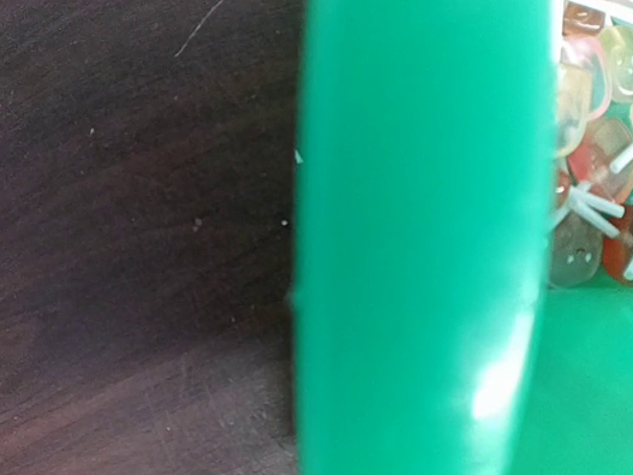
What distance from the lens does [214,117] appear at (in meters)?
0.126

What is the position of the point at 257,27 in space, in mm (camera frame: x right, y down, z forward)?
(-21, -71, 123)

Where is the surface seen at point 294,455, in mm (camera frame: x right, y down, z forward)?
(-10, 85, 143)

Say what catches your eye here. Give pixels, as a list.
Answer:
- green bin wall [416,268]

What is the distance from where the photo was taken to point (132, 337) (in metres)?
0.131

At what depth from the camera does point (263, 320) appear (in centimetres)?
13.5

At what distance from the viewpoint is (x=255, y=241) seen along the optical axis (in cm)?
13.2

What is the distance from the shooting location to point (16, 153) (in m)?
0.118

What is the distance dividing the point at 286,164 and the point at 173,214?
41 millimetres

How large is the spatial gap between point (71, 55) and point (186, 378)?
0.122 meters

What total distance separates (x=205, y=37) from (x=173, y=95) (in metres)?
0.022

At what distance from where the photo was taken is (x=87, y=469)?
0.135 meters

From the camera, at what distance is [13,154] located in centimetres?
11.8

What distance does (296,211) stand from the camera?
13.2 centimetres
